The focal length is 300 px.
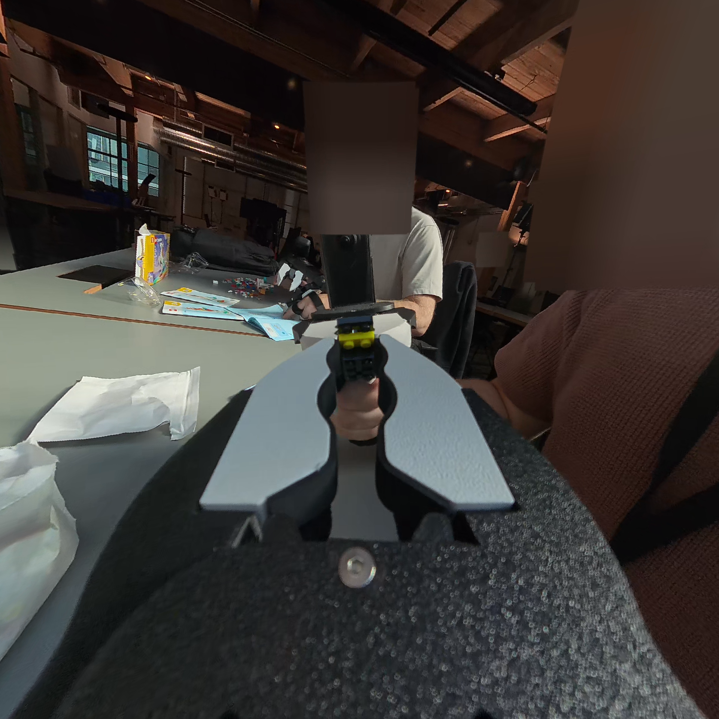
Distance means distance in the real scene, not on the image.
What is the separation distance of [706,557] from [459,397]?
225 mm

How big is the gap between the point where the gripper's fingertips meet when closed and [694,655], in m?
0.27

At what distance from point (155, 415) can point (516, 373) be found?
0.42 meters

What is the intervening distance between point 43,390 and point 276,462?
0.43 meters

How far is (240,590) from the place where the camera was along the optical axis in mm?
47

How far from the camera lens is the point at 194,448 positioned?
0.08m

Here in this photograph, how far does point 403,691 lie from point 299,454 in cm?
4.5

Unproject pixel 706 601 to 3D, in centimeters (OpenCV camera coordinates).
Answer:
(20.4, 14.2, 17.7)

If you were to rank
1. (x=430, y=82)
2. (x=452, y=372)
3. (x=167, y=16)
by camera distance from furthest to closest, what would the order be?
(x=430, y=82) → (x=167, y=16) → (x=452, y=372)

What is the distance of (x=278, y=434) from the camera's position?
7.9 cm

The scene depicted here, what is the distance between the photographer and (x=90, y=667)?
0.131ft

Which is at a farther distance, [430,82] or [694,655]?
[430,82]

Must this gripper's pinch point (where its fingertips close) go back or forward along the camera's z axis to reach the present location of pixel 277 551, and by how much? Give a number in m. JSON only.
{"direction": "back", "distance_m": 0.092}

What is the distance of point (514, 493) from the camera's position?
0.213 ft

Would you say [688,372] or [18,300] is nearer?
[688,372]

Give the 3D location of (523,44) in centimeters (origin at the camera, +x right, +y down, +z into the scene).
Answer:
(160.0, -307.0, 293.9)

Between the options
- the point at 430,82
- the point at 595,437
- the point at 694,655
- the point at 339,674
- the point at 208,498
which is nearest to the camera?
the point at 339,674

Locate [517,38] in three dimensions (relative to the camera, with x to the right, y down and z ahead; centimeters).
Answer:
(158.1, -321.2, 301.4)

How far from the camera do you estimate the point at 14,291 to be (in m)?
0.59

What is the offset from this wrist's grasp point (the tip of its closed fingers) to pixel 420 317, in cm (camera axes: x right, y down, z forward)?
(18.5, -11.8, 76.5)

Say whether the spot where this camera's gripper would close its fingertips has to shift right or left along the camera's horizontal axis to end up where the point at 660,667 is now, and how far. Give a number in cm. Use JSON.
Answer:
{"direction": "right", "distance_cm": 4.3}

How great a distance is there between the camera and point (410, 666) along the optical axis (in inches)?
1.57

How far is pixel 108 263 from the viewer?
1.02 metres

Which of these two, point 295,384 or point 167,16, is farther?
point 167,16

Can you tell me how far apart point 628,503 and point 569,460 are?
0.05 metres

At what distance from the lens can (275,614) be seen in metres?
0.04

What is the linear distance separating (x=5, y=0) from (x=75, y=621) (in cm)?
589.0
